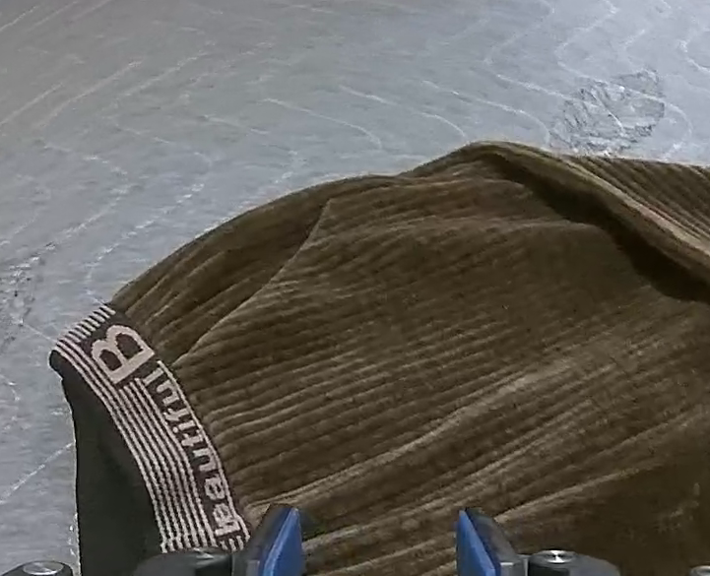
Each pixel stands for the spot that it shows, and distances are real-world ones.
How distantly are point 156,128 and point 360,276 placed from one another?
8.30 inches

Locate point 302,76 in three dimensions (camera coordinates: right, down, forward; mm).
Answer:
(-38, -153, 509)

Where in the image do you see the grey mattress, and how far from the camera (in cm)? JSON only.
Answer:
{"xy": [306, 32], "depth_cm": 54.4}

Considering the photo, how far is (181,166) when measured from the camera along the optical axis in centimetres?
46.0

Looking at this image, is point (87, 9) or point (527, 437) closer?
point (527, 437)

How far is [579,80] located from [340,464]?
334 mm

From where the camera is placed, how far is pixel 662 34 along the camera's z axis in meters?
0.53

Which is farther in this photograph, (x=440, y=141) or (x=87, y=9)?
(x=87, y=9)

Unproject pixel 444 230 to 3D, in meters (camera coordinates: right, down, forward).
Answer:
(0.047, -0.031, 0.385)

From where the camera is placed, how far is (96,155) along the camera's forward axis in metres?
0.47

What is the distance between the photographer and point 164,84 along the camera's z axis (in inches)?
20.37

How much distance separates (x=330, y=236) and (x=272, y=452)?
0.402 feet

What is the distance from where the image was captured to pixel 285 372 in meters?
0.34

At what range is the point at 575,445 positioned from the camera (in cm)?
29.4

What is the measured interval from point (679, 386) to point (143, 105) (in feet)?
1.32

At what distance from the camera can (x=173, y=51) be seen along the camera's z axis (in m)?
0.54

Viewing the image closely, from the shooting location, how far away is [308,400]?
13.05 inches
